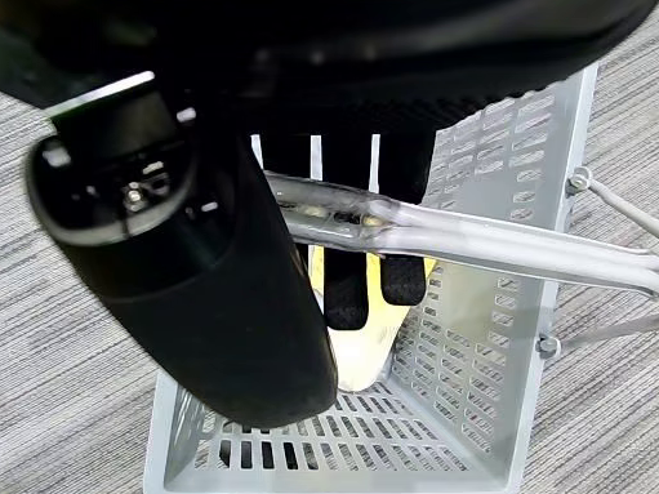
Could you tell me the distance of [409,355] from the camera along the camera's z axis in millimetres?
388

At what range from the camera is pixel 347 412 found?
1.123ft

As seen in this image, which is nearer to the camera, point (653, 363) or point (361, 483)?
point (361, 483)

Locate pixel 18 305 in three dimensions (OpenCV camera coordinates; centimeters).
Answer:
(-49.8, 9.3, 60.8)

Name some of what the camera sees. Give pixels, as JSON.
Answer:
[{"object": "yellow vegetable", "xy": [351, 348]}]

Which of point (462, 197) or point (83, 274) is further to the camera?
point (462, 197)

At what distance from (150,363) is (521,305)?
538mm

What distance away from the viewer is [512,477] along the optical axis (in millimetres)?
271

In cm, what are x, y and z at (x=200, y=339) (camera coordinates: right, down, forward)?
(-2.2, 1.6, 6.6)

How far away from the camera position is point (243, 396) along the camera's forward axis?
87 mm

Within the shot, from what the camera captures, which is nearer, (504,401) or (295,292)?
(295,292)

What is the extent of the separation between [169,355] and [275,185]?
0.052m

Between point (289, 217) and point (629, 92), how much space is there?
37.70 inches

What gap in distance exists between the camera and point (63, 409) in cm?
56.5

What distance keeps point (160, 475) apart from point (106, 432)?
0.439 meters

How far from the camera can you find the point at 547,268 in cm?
11.5

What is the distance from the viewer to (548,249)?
0.115 meters

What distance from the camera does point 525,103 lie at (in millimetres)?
273
